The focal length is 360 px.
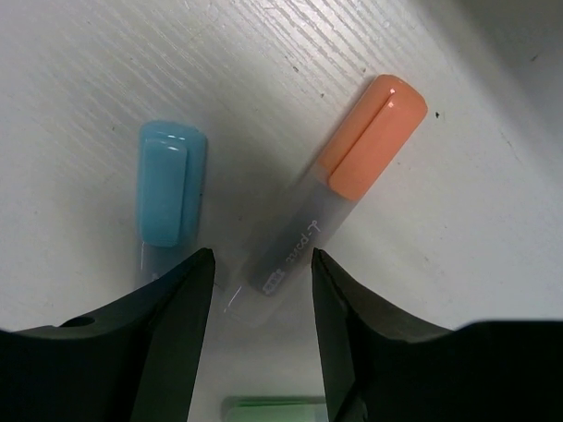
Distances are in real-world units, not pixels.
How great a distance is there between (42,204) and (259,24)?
4.35 inches

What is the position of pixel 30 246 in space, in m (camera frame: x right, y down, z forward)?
(-0.107, 0.015, 0.151)

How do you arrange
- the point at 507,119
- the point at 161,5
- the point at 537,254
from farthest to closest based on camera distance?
the point at 537,254 > the point at 507,119 > the point at 161,5

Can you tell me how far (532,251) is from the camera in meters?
0.170

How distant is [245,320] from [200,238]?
48 mm

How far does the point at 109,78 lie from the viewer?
129mm

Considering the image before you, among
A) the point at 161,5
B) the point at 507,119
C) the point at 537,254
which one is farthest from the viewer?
the point at 537,254

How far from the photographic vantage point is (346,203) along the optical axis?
0.479 feet

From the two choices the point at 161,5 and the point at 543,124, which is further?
the point at 543,124

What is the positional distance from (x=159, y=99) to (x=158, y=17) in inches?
1.07

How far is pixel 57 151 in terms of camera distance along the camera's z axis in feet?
0.451

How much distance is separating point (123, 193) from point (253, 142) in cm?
5.7

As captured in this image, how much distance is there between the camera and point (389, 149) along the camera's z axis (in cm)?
12.9

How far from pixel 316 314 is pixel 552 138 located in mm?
121

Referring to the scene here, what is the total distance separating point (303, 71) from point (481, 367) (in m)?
0.119

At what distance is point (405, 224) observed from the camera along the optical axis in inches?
6.29

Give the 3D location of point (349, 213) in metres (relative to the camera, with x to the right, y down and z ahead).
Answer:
(0.029, 0.001, 0.156)

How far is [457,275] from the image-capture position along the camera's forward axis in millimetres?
172

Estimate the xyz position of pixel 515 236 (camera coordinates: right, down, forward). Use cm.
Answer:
(10.8, 1.2, 16.6)

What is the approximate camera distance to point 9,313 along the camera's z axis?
16.3 centimetres

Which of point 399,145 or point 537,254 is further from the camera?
point 537,254

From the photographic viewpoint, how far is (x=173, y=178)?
130 mm

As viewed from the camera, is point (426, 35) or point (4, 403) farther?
point (426, 35)
